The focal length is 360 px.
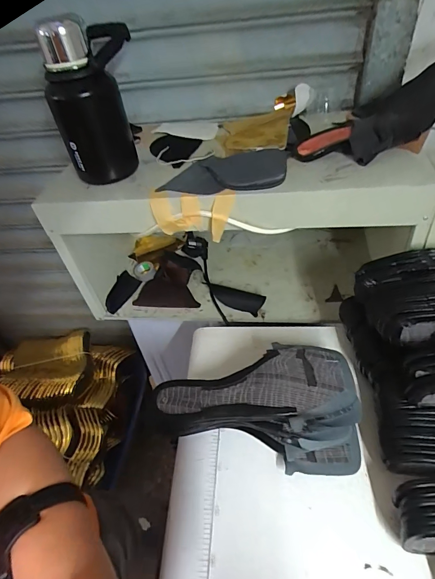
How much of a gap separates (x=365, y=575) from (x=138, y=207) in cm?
52.9

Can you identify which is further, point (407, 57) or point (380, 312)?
point (407, 57)

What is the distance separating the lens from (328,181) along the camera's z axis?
0.48 meters

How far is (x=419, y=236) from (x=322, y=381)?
24.8 centimetres

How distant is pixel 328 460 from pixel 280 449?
6.1 cm

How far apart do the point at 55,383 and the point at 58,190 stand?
2.019 ft

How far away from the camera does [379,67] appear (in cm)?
63.5

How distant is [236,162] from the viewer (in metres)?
0.56

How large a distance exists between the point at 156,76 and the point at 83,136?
0.787ft

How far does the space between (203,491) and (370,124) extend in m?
0.56

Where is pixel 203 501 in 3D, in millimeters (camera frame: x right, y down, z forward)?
(-17, 260, 436)

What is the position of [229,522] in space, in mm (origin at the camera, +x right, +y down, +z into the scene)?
(15, 275, 420)

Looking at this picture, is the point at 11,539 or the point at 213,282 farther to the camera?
the point at 213,282

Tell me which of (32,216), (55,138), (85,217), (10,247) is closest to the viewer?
(85,217)

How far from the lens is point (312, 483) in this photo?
0.44m

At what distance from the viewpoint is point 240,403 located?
0.45 meters

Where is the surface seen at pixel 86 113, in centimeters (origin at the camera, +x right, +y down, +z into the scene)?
(-18.8, -25.3, 51.1)

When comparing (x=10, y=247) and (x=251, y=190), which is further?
(x=10, y=247)

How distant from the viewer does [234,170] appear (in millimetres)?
531

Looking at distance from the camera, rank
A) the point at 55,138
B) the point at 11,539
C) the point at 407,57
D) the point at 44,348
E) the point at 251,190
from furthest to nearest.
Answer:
the point at 44,348 > the point at 55,138 > the point at 407,57 > the point at 251,190 > the point at 11,539

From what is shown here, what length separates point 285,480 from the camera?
1.445 feet

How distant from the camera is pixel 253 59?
2.101 ft

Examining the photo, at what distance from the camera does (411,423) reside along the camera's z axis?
1.402 feet
